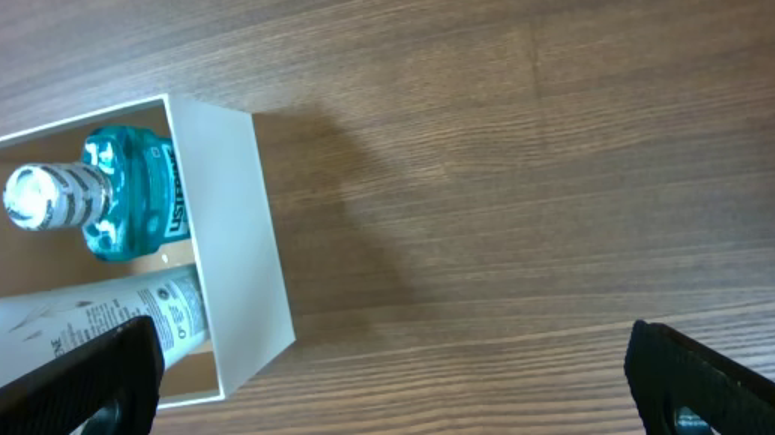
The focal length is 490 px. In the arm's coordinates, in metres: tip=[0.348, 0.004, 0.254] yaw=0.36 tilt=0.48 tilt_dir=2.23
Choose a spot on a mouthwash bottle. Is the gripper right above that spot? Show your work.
Mouthwash bottle: pixel (113, 194)
Where the gripper would land: (464, 222)
Offset right in the picture ≈ -0.178 m
Offset up in the picture ≈ 0.023 m
Picture right, in the arm's axes = (cos(yaw), sin(yaw)) = (cos(0.36), sin(0.36)) = (0.936, 0.352)
Picture up, in the arm's axes = (-sin(yaw), cos(yaw)) = (-0.352, 0.936)
Move = offset right · picture right + offset up · picture up = -0.178 · (0.936, 0.352) + 0.023 · (-0.352, 0.936) = (-0.175, -0.041) m
Goal = tip + move = (0.348, 0.004) + (-0.175, -0.041) = (0.173, -0.037) m
Length of the move = √((-0.175)² + (-0.041)²) = 0.180 m
Lined up (within 0.02 m)? 0.180 ≥ 0.02, so no
